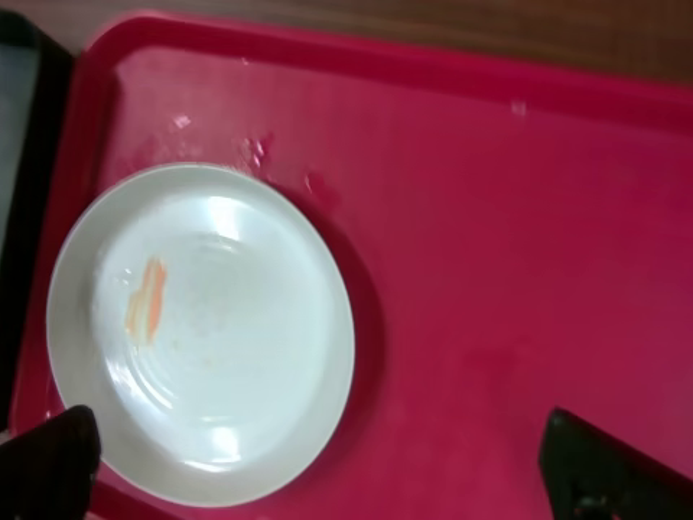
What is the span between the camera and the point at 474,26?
0.782ft

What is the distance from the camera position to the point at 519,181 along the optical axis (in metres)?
0.234

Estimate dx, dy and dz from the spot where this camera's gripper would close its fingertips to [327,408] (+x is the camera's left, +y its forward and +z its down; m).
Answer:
(0.005, 0.149, 0.042)

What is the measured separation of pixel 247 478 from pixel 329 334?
9.5 centimetres

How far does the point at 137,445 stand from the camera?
27.2 centimetres

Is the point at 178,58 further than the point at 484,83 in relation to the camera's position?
Yes

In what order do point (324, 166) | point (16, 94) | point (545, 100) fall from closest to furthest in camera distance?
1. point (545, 100)
2. point (324, 166)
3. point (16, 94)

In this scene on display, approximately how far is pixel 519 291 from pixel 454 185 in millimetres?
61

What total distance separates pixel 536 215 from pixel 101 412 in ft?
0.886

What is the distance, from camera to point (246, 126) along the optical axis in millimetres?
260

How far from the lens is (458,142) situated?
238 millimetres

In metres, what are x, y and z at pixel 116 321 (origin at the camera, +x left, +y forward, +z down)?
(0.141, 0.279, 0.038)

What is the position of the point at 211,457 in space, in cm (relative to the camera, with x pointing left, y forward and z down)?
(7.9, 26.8, 11.5)

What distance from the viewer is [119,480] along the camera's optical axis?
0.918 ft

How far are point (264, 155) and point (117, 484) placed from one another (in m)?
0.221

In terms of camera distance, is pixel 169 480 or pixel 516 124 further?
pixel 169 480

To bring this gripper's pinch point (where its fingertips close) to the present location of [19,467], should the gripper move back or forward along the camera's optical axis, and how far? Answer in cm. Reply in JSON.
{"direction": "back", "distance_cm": 2.7}

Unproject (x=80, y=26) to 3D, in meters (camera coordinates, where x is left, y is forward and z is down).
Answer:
(0.168, 0.283, -0.147)

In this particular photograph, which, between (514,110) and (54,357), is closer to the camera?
(514,110)

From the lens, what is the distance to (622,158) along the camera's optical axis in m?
0.224

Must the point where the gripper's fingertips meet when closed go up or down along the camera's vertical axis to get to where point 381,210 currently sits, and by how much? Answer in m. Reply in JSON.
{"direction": "up", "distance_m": 0.061}

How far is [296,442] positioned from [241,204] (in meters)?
0.133

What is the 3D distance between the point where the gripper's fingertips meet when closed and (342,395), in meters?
0.146

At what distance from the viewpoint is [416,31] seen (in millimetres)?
244

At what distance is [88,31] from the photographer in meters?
0.282

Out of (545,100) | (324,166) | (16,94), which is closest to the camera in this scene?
(545,100)
